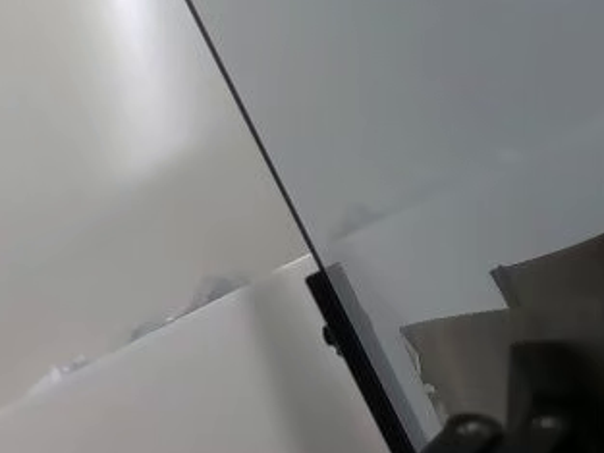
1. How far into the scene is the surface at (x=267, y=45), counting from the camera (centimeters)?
71.6 cm
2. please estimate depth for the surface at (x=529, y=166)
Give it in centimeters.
36.2 cm
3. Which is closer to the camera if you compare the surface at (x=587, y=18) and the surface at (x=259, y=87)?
the surface at (x=587, y=18)
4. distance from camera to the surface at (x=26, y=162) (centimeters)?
142.7 cm
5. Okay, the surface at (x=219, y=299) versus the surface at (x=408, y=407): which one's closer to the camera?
the surface at (x=408, y=407)
